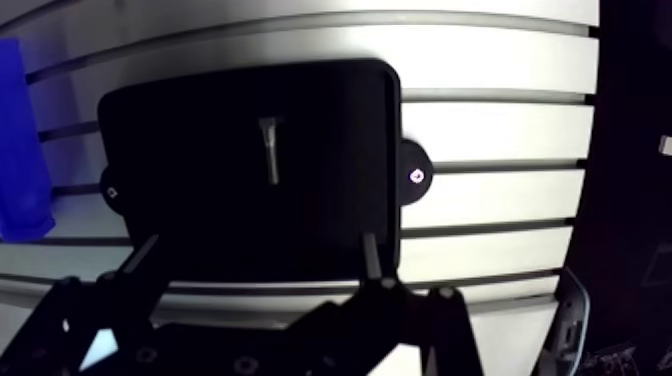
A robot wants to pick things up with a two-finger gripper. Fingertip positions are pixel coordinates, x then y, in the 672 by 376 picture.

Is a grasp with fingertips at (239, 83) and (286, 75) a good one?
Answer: No

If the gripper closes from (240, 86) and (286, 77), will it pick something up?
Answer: No

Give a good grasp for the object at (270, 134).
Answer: [[249, 149], [294, 148]]

